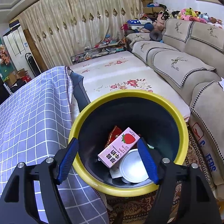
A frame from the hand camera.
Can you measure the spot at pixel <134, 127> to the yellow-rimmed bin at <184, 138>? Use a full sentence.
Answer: From the spot at pixel <134, 127> to the yellow-rimmed bin at <184, 138> it is 173 mm.
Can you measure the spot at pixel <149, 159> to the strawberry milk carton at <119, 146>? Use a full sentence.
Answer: From the spot at pixel <149, 159> to the strawberry milk carton at <119, 146> it is 196 mm.
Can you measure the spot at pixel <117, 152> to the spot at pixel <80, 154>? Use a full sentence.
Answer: From the spot at pixel <117, 152> to the spot at pixel <80, 154> it is 106 mm.
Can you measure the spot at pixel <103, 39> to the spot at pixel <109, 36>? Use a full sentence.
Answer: From the spot at pixel <103, 39> to the spot at pixel <109, 36> it is 170 mm.
